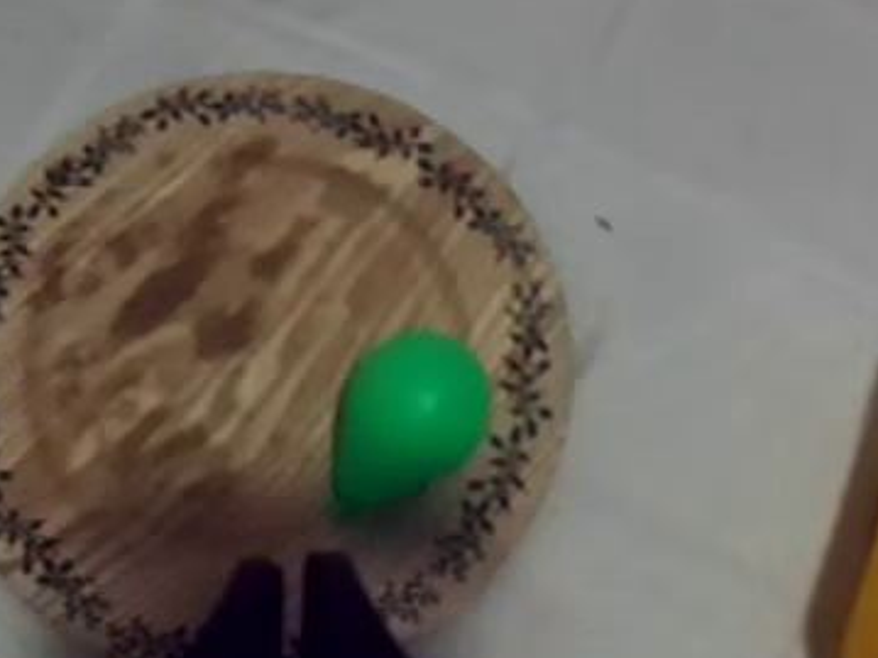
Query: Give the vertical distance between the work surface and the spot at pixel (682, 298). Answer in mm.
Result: 0 mm
